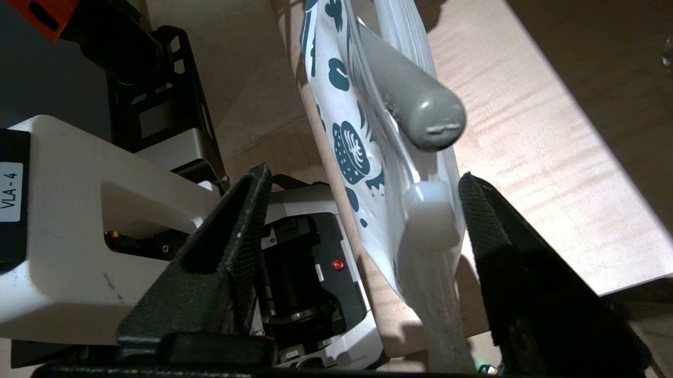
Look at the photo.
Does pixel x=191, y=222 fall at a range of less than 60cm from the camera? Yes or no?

Yes

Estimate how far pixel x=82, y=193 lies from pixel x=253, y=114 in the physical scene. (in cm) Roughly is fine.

About 116cm.

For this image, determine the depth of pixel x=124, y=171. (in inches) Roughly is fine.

12in or so.

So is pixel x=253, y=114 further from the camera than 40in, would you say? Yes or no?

Yes

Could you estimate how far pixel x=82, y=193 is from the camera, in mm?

Estimated at 248mm.

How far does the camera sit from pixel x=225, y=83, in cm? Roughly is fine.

Roughly 147cm.

